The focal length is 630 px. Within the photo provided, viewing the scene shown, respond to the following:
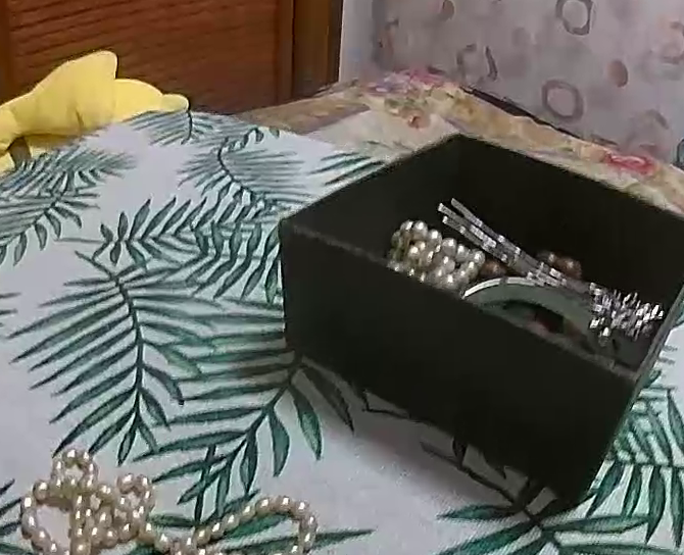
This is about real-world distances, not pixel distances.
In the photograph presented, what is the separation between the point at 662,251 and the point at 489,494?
0.138 metres

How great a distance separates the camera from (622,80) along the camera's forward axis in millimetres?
1861

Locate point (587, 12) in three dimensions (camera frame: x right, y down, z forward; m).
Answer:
(0.777, -0.909, 1.831)

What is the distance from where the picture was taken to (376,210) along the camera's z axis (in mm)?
265

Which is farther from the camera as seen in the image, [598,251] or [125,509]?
[598,251]

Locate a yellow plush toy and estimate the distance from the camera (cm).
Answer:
(61,99), 69.2 cm

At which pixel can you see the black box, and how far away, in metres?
(449, 374), 0.197 metres

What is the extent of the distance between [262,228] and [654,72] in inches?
74.95

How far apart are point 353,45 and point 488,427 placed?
7.989 feet

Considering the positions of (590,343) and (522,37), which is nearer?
(590,343)

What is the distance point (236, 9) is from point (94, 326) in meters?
1.163

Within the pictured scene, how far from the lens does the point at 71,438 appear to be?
0.206m

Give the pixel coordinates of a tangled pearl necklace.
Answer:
(143, 543)

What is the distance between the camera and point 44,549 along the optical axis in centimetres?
16.3

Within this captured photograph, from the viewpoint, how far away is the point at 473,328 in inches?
7.18

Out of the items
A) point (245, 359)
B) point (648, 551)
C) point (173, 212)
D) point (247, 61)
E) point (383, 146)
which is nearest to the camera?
point (648, 551)

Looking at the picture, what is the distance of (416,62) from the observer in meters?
2.291

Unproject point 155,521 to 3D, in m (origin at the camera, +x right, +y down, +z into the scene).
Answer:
(-0.058, 0.074, 0.178)

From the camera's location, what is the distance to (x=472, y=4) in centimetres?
205.6

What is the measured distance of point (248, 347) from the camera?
0.249m
